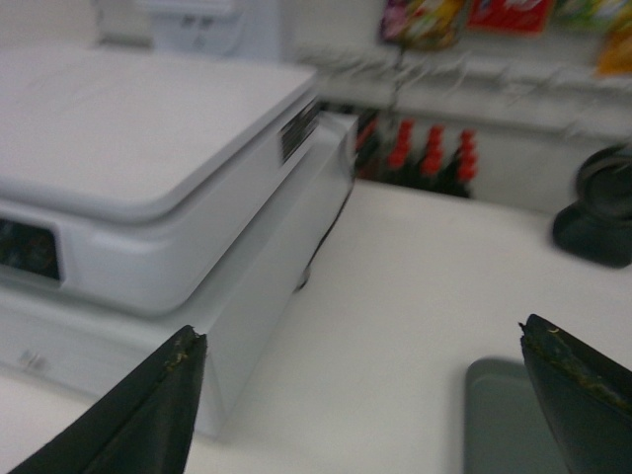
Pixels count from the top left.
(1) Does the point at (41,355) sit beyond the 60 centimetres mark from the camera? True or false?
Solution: false
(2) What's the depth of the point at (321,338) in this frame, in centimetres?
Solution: 39.1 centimetres
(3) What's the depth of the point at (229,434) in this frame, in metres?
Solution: 0.308 metres
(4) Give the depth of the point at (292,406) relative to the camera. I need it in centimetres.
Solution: 33.0 centimetres
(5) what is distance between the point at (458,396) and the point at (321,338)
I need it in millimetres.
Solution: 135 millimetres
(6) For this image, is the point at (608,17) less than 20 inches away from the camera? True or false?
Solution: false
